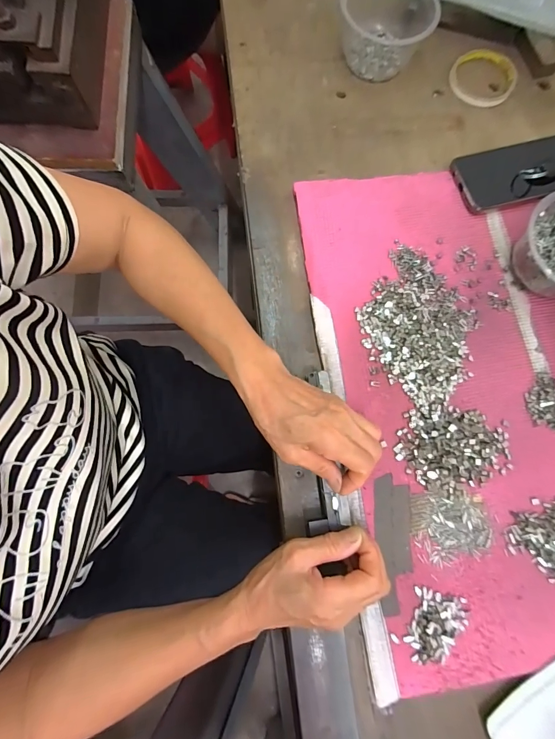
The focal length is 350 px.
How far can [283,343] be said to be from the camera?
1.265ft

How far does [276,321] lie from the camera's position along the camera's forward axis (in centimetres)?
38.8

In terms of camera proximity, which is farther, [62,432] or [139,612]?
[139,612]

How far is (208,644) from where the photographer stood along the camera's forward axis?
294mm

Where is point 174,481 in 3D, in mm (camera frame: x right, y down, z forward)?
(-163, 176, 555)

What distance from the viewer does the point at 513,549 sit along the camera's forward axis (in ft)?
1.122

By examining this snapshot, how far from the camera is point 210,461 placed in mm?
593

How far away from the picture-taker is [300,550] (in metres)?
0.296

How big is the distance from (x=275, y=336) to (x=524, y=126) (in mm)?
422

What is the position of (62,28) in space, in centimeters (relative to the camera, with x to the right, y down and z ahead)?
(-25.3, -40.1, 40.1)

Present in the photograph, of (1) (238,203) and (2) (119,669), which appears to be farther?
(1) (238,203)

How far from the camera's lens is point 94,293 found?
3.516ft

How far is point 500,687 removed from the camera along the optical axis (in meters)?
0.324

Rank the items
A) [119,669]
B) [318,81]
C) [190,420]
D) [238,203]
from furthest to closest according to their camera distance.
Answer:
[238,203]
[190,420]
[318,81]
[119,669]

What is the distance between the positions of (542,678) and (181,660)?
32.3cm

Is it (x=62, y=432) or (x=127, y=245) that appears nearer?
(x=62, y=432)

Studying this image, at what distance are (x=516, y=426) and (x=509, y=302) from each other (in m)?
0.136

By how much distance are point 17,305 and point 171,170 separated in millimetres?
767

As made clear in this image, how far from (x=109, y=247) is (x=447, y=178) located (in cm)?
38.8

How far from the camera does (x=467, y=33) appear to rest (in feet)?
1.523

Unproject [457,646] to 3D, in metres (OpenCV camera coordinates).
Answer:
(0.163, 0.252, 0.328)

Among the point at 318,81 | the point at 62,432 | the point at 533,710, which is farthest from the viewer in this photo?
the point at 318,81

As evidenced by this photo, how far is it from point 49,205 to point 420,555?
428 mm
